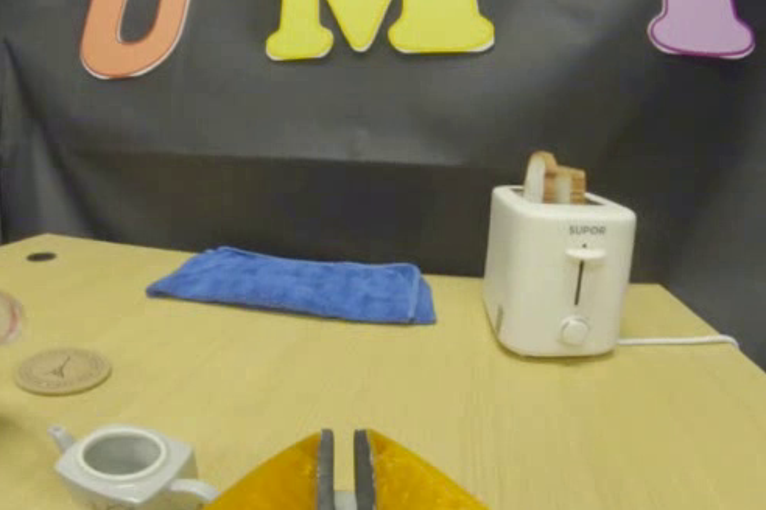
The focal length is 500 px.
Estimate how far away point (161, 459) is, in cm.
19.9
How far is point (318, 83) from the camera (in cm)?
73.3
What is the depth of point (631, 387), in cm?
36.9
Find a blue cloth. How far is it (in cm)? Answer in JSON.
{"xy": [363, 293], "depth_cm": 60.5}
